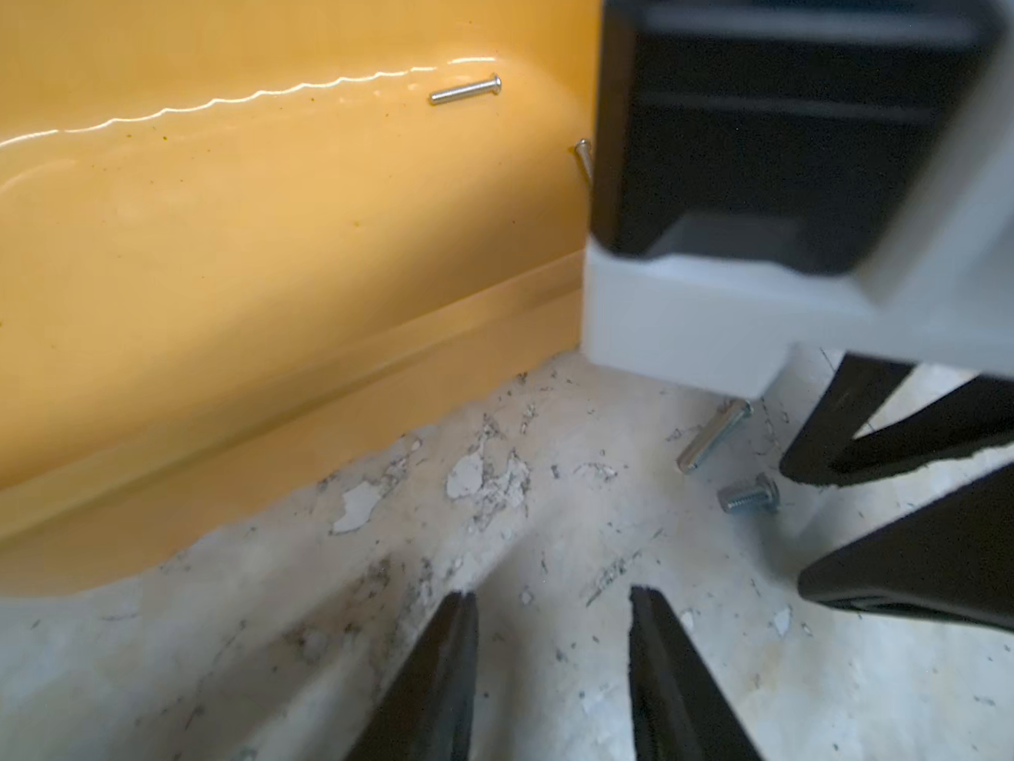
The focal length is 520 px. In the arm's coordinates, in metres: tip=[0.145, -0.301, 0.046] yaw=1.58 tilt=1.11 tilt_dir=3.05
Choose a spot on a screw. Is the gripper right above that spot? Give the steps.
Screw: at (742, 497)
Spot straight below the gripper: (529, 639)
Offset right in the image ≈ 0.064 m
Offset up in the image ≈ 0.036 m
Image right, in the arm's axes = (cos(yaw), sin(yaw)) = (cos(1.58), sin(1.58)) = (-0.009, 1.000)
Image up, in the arm's axes = (-sin(yaw), cos(yaw)) = (-1.000, -0.009)
Move = offset right · image right + offset up · image up = 0.064 · (-0.009, 1.000) + 0.036 · (-1.000, -0.009) = (-0.037, 0.064) m
New position = tip + move = (0.145, -0.301) + (-0.037, 0.064) = (0.108, -0.237) m
Length of the move = √((-0.037)² + 0.064²) = 0.074 m
Lined up (within 0.02 m)? 0.074 ≥ 0.02, so no
